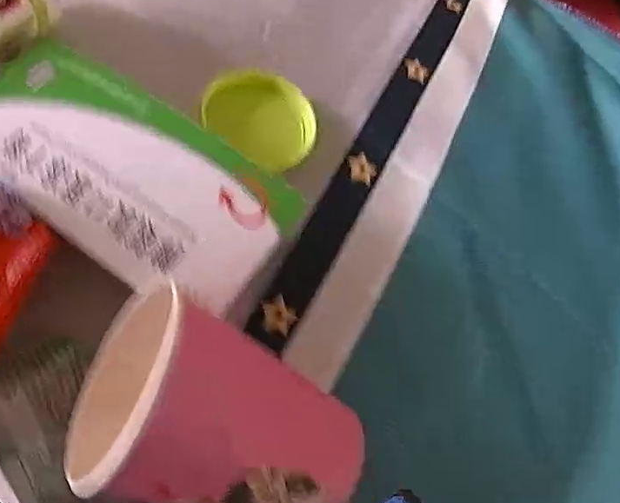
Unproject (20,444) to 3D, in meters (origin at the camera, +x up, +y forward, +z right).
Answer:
(-0.064, 0.154, -0.098)

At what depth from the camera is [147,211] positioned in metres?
0.197

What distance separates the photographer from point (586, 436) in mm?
259

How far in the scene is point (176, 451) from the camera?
0.132 meters

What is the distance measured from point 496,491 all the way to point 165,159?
215 millimetres

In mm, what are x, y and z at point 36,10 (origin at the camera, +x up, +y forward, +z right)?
(122, 214, -120)

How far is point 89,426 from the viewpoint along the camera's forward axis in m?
0.155

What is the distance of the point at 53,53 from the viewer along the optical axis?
211mm

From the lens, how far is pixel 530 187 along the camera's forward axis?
11.93 inches

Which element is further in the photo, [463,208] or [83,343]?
[463,208]

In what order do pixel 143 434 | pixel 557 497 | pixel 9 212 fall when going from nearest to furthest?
pixel 143 434
pixel 9 212
pixel 557 497

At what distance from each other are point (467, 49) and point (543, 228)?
0.414 ft

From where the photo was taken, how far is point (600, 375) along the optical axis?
0.275m

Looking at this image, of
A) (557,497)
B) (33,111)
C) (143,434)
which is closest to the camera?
(143,434)

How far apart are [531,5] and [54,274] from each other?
400 millimetres

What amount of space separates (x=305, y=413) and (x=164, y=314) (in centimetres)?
5.3

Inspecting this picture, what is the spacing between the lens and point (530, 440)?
0.248 meters

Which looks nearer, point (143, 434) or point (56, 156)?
point (143, 434)

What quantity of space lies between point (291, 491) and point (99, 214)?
0.122 meters

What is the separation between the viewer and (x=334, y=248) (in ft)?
0.821

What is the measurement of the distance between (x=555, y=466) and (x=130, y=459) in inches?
8.88

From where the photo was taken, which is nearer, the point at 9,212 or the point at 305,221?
the point at 9,212

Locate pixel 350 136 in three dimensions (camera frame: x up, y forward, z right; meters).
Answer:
(0.060, 0.275, 0.022)
